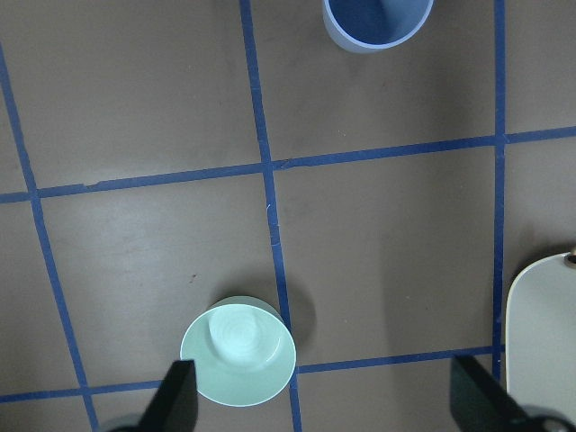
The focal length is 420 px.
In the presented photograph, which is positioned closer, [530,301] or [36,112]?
[36,112]

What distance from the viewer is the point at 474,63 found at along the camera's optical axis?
40.3 cm

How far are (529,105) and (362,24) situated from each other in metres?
0.185

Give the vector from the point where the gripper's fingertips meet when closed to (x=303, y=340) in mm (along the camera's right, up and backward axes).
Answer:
(4, -84, -317)

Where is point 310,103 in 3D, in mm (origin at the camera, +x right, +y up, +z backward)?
(21, 111, -413)

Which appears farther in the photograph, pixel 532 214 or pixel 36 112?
pixel 532 214

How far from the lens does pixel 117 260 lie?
0.453 m

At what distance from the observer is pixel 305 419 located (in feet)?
1.653

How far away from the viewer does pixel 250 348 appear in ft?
1.570

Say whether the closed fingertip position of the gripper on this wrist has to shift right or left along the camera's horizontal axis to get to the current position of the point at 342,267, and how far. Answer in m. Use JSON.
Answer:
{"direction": "right", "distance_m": 0.045}

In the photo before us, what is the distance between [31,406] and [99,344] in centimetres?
12.5

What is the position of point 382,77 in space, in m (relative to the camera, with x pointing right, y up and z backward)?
(0.090, 0.134, -0.407)

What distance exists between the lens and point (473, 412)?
127mm

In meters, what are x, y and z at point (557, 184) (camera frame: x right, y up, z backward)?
(0.278, 0.032, -0.433)

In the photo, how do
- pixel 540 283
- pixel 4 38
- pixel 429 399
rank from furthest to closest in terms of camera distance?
pixel 429 399
pixel 540 283
pixel 4 38

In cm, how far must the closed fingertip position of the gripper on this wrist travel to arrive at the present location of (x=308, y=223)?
28.7

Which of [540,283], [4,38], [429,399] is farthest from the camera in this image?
[429,399]

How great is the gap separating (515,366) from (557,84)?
310 mm

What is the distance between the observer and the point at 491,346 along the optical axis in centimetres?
48.0

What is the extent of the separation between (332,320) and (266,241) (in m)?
0.118

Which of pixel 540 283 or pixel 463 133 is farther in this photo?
pixel 540 283

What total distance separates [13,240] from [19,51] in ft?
0.637

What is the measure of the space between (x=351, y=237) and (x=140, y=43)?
284 mm

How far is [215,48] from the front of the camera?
400 millimetres

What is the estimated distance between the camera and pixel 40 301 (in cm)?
46.5

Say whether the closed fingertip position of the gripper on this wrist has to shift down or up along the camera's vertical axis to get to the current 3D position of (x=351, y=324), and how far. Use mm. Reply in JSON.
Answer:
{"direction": "down", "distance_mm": 65}

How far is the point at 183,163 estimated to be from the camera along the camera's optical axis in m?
0.427
